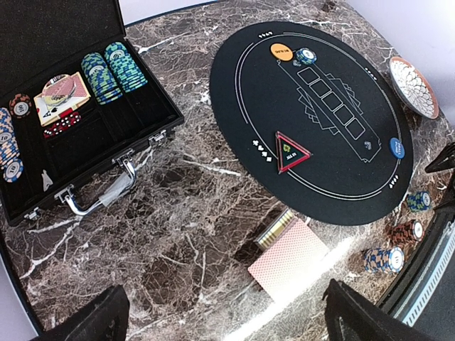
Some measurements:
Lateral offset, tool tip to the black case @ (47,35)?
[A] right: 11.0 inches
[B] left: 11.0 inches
B
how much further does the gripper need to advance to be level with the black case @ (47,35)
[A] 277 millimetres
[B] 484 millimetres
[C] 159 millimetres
A
